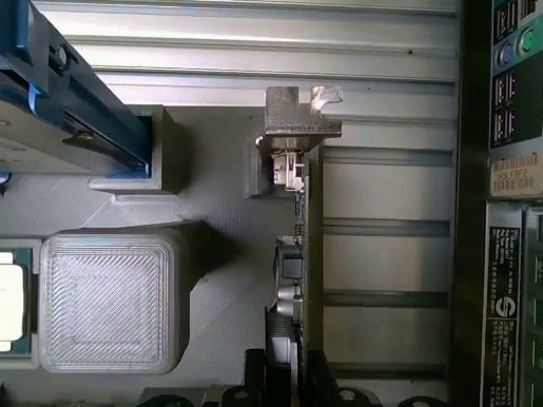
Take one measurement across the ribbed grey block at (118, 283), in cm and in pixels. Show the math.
True size ≈ 2.8 cm
Edges: (117, 372), (119, 227)
Size in pixels = √((119 - 117)² + (372 - 227)²) = 145 px
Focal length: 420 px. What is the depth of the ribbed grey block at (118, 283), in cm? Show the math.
Distance from the camera = focal length × true size / size in pixels = 420 × 2.8 / 145 = 8.1 cm
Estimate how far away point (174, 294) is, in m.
0.082
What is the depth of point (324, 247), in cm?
22.7
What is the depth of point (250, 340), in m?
0.221
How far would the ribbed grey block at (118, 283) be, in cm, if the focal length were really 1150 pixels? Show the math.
Distance from the camera = focal length × true size / size in pixels = 1150 × 2.8 / 145 = 22.2 cm
